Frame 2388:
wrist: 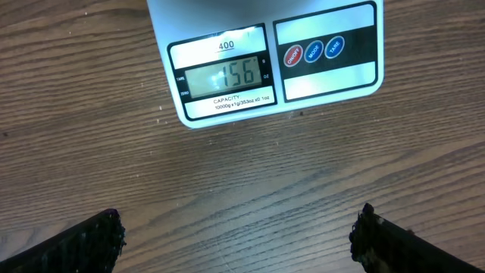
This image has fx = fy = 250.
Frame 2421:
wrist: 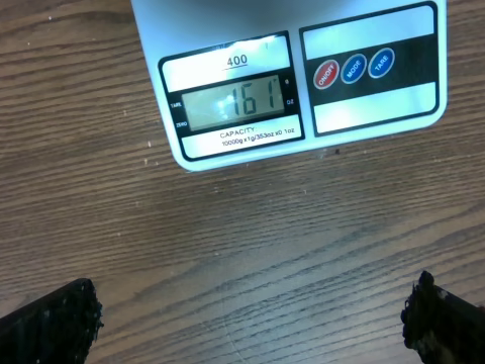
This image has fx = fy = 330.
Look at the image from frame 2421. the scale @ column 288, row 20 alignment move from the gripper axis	Right: 1.4 cm, then up: 7.3 cm
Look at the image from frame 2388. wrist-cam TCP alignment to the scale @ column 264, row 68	Right: 1.5 cm, then up: 3.9 cm
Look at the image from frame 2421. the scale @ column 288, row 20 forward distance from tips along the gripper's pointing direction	11.0 cm
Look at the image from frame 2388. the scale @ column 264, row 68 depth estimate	17.3 cm
